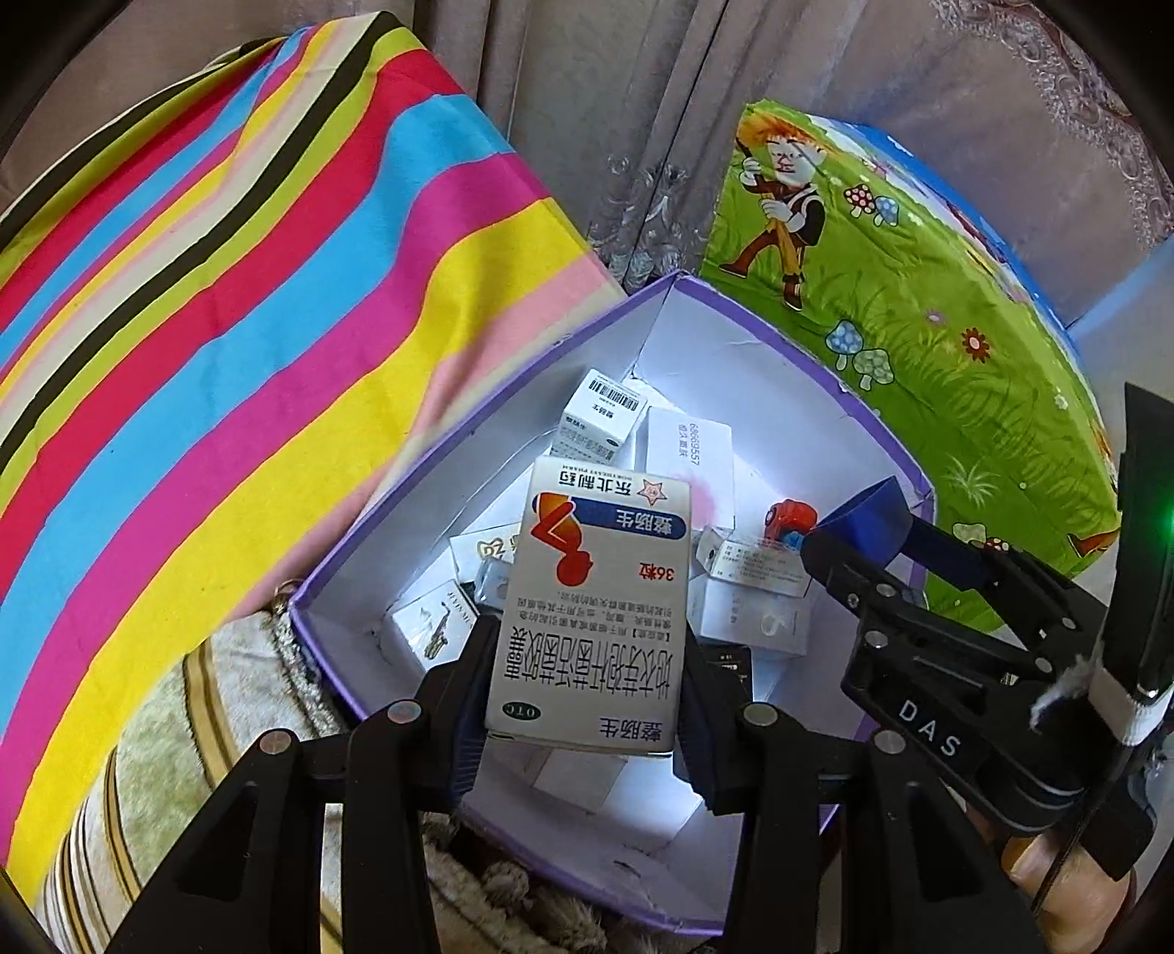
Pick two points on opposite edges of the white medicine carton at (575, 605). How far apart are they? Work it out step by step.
Actual size ≈ 4.0 cm
Edges: (508, 594), (685, 623)
Size in the image = √((685 − 508)² + (623 − 594)²) = 179 px
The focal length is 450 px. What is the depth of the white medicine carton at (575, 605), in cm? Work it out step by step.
Depth = focal length × actual size ÷ size in the image = 450 × 4.0 ÷ 179 = 10.1 cm
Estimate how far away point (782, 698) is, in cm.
25.6
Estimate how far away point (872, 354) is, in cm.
44.7
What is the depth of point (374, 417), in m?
0.19
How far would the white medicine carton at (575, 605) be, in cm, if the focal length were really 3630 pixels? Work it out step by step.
Depth = focal length × actual size ÷ size in the image = 3630 × 4.0 ÷ 179 = 81.1 cm
